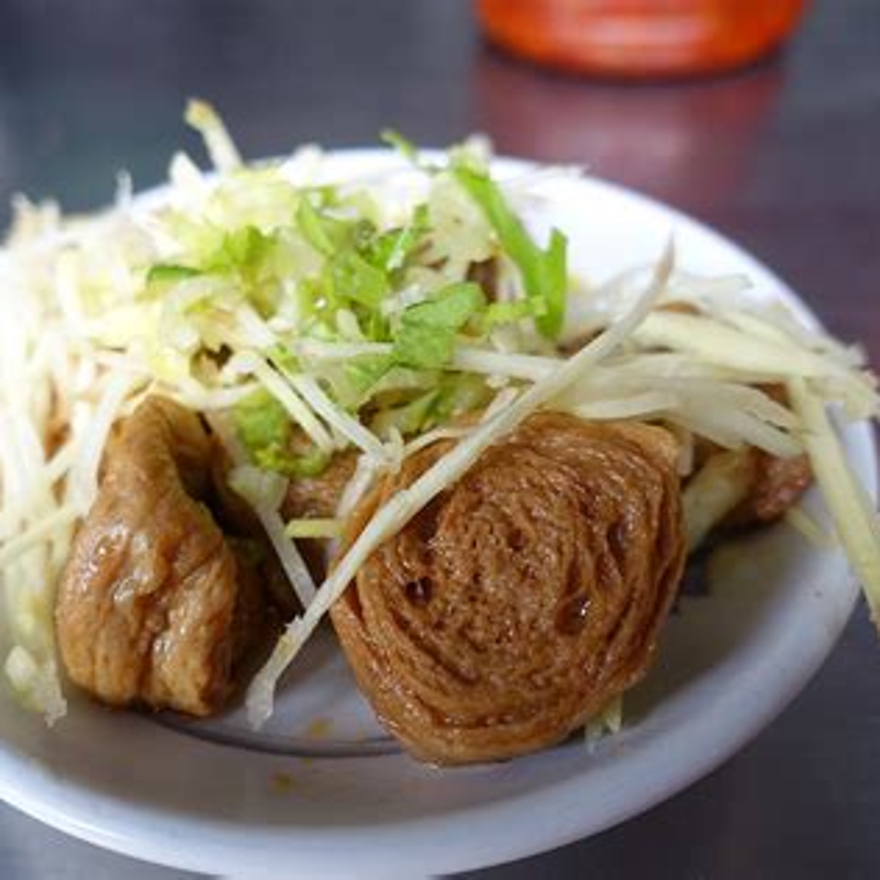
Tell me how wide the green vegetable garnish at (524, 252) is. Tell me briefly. Something like 0.3 in.
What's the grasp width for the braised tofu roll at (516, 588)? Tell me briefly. Just about 2.0 in.
